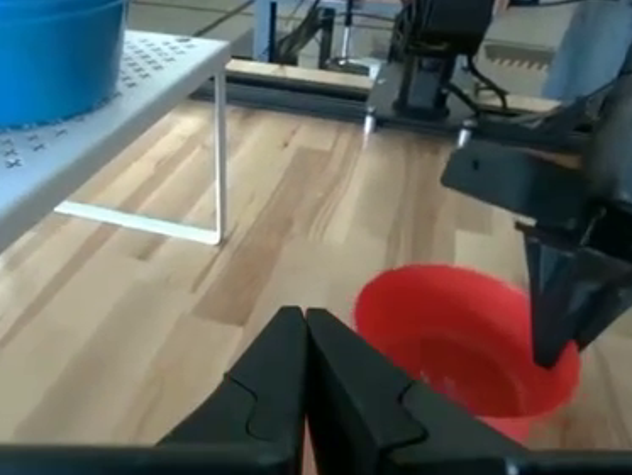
camera depth of the surface at column 266, row 145:
59.7cm
camera depth of the surface at column 58, row 436:
27.8cm
camera depth of the surface at column 263, row 223:
46.7cm
camera depth of the surface at column 288, row 51:
179.7cm
